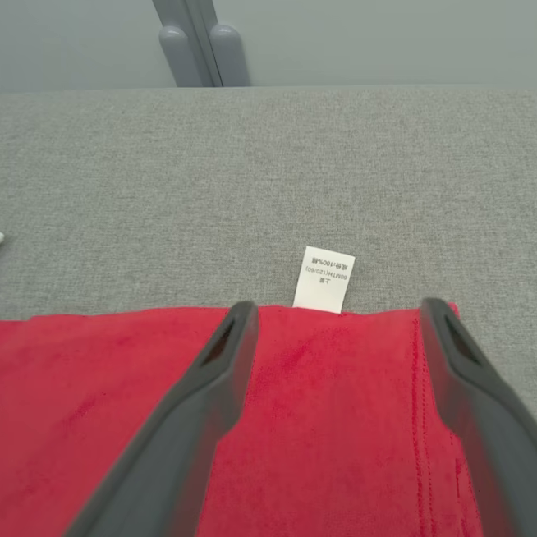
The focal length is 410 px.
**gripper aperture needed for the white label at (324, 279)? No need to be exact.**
I'd put it at 1 inch.

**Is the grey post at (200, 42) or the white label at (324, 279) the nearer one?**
The white label, it seems.

